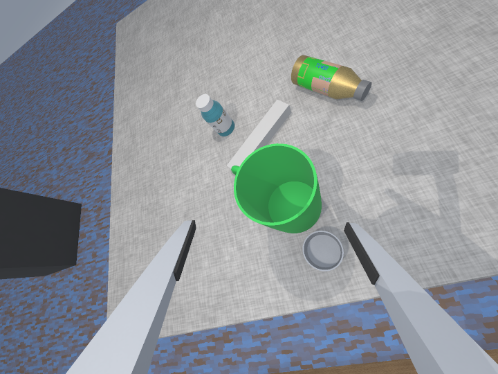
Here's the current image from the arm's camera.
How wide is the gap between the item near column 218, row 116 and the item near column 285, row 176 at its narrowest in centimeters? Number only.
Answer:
13.5
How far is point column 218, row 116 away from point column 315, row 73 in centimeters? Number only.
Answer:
19.0
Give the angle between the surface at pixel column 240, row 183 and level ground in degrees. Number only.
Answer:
90
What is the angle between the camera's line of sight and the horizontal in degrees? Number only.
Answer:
62
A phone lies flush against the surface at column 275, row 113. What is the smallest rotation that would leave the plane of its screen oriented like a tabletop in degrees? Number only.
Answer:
0
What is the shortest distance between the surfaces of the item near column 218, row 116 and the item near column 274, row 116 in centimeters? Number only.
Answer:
6.0
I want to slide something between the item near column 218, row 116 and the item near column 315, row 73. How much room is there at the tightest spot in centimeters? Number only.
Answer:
14.1
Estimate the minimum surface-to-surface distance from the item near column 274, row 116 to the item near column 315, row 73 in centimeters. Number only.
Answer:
4.5
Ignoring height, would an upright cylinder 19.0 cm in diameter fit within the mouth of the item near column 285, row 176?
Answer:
no
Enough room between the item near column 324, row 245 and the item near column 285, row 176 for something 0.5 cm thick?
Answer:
yes
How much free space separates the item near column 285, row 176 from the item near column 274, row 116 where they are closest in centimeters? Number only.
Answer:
4.1
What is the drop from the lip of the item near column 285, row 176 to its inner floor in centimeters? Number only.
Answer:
13.1
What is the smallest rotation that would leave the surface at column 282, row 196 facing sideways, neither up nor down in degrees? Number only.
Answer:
90
